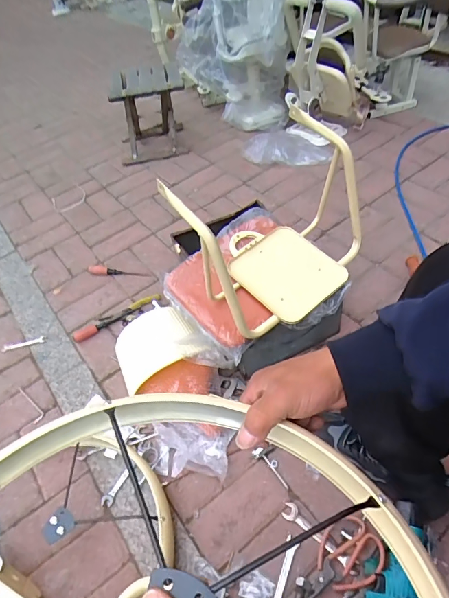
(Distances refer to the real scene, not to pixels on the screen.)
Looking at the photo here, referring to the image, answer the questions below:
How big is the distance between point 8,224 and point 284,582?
1336 millimetres

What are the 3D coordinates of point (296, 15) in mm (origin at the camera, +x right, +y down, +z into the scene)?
(250, -979, 1366)

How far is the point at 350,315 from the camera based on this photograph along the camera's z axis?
1027mm

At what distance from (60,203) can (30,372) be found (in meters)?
0.696

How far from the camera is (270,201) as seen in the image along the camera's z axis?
1367 mm

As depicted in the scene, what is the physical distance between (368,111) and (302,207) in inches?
22.40

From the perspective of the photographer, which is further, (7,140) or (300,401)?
(7,140)

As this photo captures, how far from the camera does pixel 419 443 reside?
610 millimetres

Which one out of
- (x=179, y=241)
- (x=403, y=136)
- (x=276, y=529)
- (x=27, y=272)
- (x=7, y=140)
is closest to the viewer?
(x=276, y=529)

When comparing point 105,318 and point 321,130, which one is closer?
point 321,130

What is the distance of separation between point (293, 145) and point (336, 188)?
357mm

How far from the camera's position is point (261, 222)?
37.18 inches

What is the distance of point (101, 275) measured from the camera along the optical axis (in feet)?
3.919

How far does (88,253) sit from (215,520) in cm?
87.0

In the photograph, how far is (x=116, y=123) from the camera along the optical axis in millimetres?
1736

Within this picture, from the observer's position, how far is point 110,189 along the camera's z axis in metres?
1.490

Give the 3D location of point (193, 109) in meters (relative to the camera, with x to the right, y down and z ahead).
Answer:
(-0.134, -0.830, 1.739)

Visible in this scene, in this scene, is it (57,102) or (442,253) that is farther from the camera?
(57,102)

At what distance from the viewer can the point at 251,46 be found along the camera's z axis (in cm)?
128.0

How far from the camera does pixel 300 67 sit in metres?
1.323

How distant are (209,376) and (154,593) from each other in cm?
61.8

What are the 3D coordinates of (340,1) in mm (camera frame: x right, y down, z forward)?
(352, -898, 1193)

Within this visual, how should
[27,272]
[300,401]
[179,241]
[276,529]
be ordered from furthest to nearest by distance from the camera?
[27,272] > [179,241] > [276,529] > [300,401]
